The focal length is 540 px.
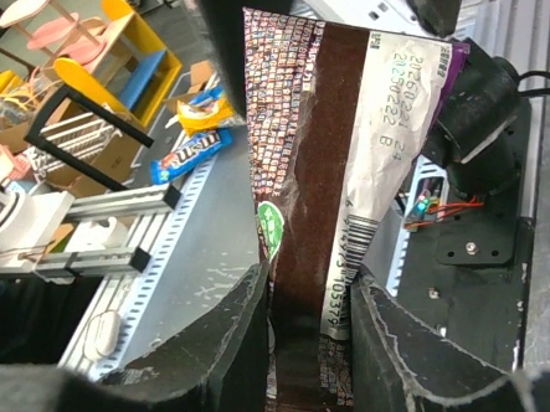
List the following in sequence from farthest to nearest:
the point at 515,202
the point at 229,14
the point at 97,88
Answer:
the point at 97,88
the point at 515,202
the point at 229,14

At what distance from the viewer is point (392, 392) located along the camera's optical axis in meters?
0.07

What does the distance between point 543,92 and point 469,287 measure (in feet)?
0.73

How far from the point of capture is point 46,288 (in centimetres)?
90.0

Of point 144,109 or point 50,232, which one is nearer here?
point 50,232

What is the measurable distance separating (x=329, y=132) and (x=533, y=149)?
44.2 cm

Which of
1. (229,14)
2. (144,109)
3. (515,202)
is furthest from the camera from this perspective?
(144,109)

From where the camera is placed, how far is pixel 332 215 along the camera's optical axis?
0.13 m

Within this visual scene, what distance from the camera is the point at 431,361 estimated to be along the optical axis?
3.03 inches

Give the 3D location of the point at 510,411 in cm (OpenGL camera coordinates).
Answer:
(1.6, -1.4, -3.4)

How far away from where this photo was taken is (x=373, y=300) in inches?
4.27

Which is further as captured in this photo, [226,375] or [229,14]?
[229,14]

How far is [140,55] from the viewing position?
314.1cm

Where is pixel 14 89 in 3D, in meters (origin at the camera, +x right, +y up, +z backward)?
(-1.397, 0.625, -2.996)

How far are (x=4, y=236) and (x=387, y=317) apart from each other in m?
0.91

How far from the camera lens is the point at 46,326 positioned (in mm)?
898

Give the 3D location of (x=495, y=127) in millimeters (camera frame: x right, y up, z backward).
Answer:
(177, 63, -416)

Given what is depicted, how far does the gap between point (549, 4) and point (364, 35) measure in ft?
1.94

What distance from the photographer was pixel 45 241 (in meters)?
0.88

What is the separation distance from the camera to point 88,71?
263.3cm

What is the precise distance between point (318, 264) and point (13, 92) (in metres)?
3.15

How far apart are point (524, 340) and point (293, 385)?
1.101 feet

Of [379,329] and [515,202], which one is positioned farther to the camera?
[515,202]
